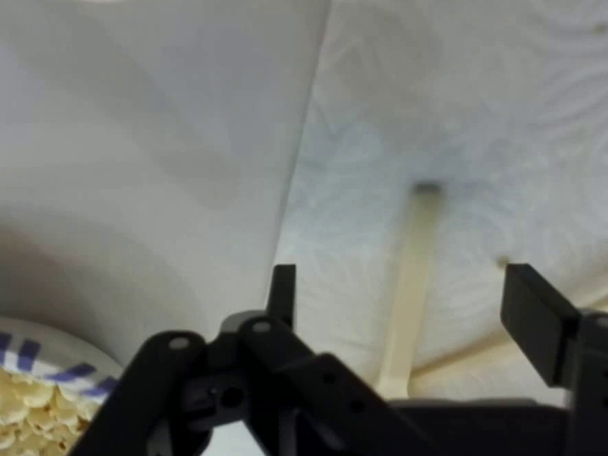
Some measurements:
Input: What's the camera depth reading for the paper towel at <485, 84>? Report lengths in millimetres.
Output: 146 mm
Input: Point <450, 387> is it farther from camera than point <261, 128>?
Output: yes
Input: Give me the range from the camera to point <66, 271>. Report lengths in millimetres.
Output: 196 mm
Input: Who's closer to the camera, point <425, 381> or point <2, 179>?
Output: point <2, 179>
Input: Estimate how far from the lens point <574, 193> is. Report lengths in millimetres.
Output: 168 mm
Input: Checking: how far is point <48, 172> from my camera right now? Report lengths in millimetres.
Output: 166 mm
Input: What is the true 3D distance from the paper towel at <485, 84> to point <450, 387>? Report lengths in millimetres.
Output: 142 mm
